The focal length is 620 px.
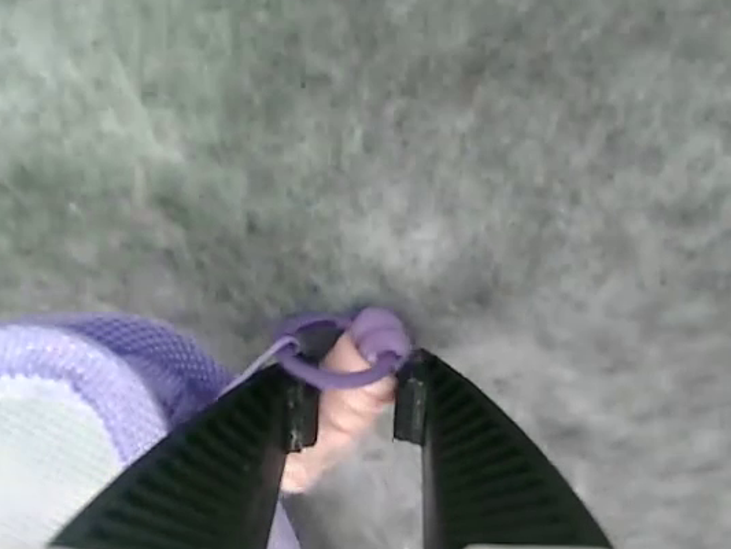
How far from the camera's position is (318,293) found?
0.119 metres

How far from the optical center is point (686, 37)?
0.323 ft

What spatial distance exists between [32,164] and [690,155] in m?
0.114

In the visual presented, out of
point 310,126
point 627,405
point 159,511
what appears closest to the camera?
point 159,511

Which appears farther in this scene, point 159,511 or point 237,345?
point 237,345

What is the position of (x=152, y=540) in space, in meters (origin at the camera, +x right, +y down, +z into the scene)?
(-0.027, 0.034, 0.079)

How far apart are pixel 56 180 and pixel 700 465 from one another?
0.146 metres

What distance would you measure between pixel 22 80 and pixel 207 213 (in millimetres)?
36

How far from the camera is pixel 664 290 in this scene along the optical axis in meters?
0.119

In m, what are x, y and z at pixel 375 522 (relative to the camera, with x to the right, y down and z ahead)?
(0.002, 0.059, 0.148)

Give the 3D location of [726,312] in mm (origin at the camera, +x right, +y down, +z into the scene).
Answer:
(70, 7, 121)

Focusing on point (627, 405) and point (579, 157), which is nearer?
point (579, 157)

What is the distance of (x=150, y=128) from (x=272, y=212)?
2.5 centimetres

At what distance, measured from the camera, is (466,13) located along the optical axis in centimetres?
9.7

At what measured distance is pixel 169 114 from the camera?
0.104m

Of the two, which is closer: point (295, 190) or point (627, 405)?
point (295, 190)

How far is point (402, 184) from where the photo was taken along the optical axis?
0.109m

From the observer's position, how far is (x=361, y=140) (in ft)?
0.347

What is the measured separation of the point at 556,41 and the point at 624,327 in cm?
5.7

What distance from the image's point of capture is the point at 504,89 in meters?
0.102

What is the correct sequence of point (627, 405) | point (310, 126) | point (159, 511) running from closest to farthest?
point (159, 511), point (310, 126), point (627, 405)

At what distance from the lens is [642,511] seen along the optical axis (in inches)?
5.77
